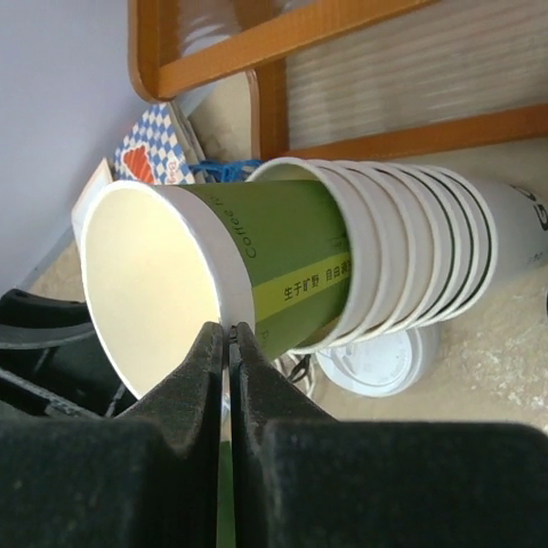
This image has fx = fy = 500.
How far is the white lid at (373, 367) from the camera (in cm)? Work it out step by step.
Actual size ≈ 8.3 cm
Edge pixels: (329, 378), (435, 353)
Size in pixels = √((435 - 329)² + (378 - 353)²) = 109 px
Depth = focal length · actual size / size in pixels = 500 · 8.3 / 109 = 38.1 cm
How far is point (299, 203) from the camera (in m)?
0.18
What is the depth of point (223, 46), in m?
0.31
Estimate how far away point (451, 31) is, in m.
0.36
